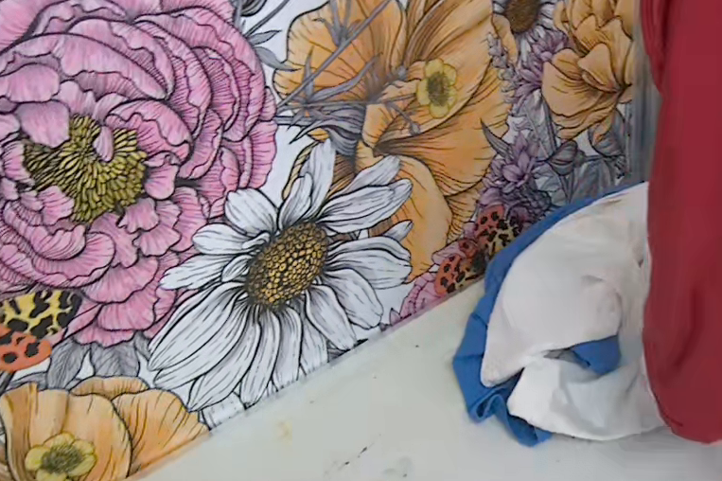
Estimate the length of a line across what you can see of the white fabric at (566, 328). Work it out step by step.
Real span ≈ 21.4 cm
Opposite edges: (559, 222), (574, 435)
Span in pixels = √((574 − 559)² + (435 − 222)²) = 214 px
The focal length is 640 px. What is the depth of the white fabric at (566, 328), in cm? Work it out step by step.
Depth = focal length × real span / span in pixels = 640 × 21.4 / 214 = 64.0 cm
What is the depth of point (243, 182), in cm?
65.1
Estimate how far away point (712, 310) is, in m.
0.45
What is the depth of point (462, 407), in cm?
66.0
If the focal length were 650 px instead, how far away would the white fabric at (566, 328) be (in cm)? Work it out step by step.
Depth = focal length × real span / span in pixels = 650 × 21.4 / 214 = 65.0 cm
